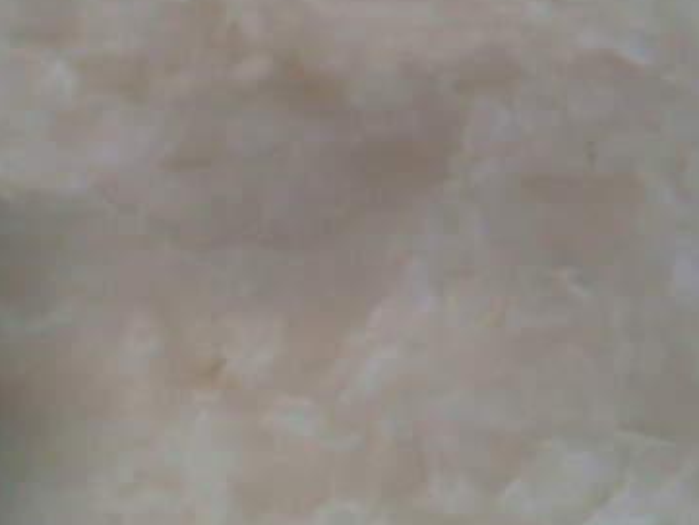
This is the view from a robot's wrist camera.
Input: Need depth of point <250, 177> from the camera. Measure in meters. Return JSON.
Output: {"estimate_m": 0.307}
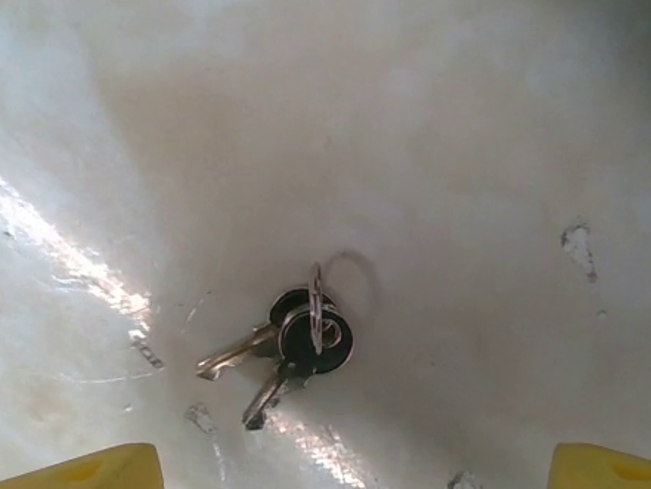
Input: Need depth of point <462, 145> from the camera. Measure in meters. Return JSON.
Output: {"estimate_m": 0.106}
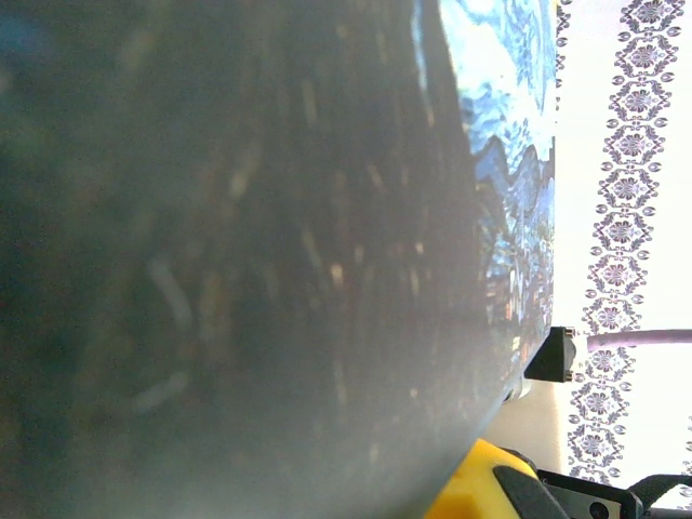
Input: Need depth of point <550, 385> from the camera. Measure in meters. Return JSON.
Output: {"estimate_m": 0.184}
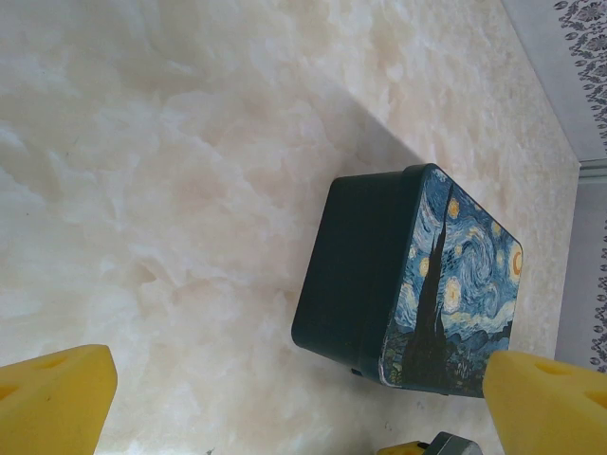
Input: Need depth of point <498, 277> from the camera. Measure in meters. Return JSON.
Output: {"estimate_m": 0.283}
